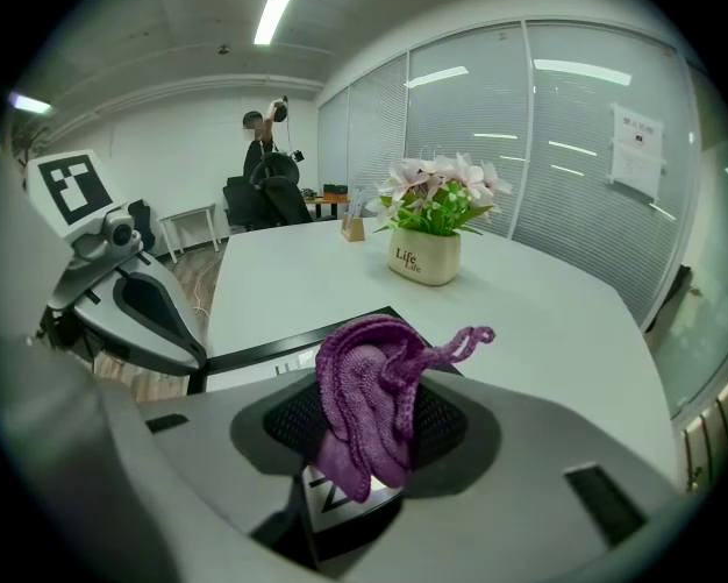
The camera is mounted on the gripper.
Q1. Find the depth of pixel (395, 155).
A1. Its depth is about 1536 millimeters.

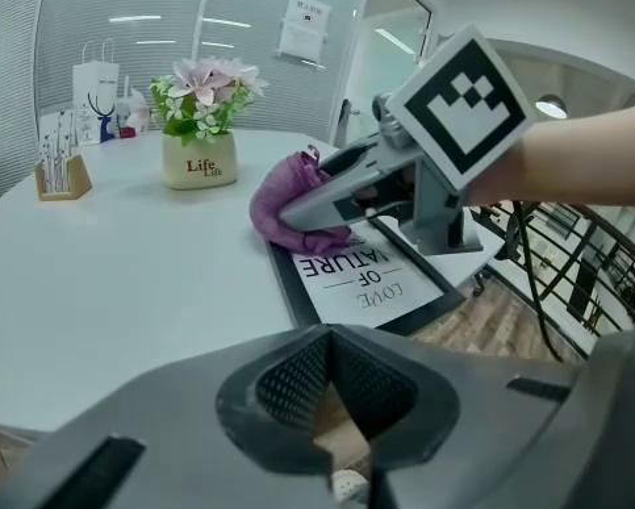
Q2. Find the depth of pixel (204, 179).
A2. Its depth is about 260 millimeters.

